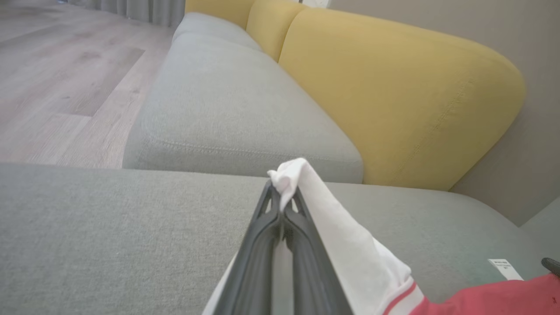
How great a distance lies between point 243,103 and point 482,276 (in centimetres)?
54.1

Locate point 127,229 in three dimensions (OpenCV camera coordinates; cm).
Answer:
(-13.9, 5.7, 19.1)

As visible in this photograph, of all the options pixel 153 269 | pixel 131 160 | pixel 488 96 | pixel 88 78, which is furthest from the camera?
pixel 88 78

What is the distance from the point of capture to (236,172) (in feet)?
1.405

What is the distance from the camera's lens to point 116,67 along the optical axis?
4.377 ft

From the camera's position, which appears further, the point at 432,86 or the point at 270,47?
the point at 270,47

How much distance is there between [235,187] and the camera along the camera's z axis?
0.285 m

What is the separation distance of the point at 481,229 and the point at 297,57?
105.1 centimetres

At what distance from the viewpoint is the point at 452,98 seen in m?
0.465

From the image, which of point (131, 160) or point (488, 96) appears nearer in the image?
point (131, 160)

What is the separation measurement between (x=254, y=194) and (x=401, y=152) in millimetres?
452

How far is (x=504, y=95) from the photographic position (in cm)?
46.8

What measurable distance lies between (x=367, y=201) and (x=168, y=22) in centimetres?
355.8

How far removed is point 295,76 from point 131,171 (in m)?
1.021

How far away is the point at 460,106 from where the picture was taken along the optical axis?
0.464 metres

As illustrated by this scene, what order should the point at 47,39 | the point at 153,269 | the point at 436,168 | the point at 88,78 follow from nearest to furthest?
the point at 153,269 → the point at 436,168 → the point at 88,78 → the point at 47,39

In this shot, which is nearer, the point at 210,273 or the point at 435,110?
the point at 210,273

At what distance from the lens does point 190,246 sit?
0.636 ft

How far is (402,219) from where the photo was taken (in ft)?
1.078

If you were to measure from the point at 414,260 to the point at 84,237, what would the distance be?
348 mm

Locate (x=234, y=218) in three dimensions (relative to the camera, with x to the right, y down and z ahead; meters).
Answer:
(-0.051, 0.056, 0.237)

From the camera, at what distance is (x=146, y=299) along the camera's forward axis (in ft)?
0.496

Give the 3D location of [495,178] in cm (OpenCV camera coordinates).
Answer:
(63.6, 3.2, 60.4)
